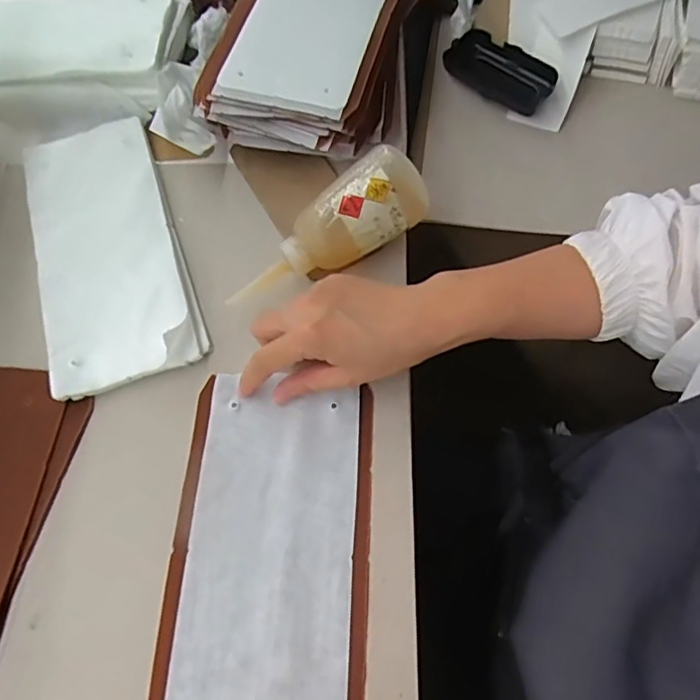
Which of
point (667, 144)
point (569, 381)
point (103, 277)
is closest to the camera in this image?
point (103, 277)

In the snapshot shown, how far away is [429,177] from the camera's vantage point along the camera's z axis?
0.68 metres

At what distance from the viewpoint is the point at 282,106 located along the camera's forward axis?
461 millimetres

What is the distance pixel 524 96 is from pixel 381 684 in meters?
0.50

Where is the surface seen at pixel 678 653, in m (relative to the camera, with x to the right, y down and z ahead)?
(0.141, 0.131, 0.244)

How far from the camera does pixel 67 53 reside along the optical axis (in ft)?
1.65

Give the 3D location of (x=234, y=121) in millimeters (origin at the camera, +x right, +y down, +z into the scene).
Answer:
(-97, -191, 476)

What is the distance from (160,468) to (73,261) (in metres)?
0.19

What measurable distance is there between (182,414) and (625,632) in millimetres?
319

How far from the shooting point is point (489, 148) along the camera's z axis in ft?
2.03

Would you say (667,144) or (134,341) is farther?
(667,144)

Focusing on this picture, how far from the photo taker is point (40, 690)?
0.35 meters

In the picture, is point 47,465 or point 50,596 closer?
point 50,596

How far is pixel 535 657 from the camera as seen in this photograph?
0.33 metres

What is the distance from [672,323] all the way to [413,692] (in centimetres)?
27.9

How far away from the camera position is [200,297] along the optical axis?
0.46 meters

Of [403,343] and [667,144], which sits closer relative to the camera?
[403,343]

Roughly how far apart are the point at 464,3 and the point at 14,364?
1.791ft

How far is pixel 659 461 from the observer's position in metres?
0.28

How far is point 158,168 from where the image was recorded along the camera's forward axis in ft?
1.69

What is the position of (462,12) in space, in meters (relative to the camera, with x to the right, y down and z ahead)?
(0.115, -0.344, 0.578)

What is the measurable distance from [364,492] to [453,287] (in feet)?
0.49

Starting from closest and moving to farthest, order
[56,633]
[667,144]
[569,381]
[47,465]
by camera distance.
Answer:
[56,633], [47,465], [667,144], [569,381]
